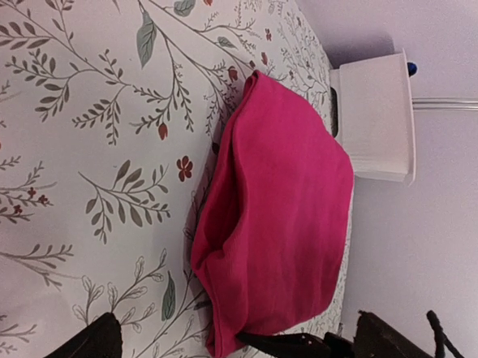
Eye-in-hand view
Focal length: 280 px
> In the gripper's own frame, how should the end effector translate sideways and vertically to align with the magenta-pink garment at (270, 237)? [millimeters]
29 mm to the right, then 56 mm down
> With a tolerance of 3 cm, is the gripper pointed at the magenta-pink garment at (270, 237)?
No
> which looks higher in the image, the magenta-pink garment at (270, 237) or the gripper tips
The magenta-pink garment at (270, 237)
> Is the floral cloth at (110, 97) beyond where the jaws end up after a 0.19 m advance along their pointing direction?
No
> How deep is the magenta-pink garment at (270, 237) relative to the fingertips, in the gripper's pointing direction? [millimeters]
Around 141 mm
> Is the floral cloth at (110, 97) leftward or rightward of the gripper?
Left
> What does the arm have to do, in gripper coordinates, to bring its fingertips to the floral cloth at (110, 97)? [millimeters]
70 mm to the left, then 76 mm up, then 81 mm forward
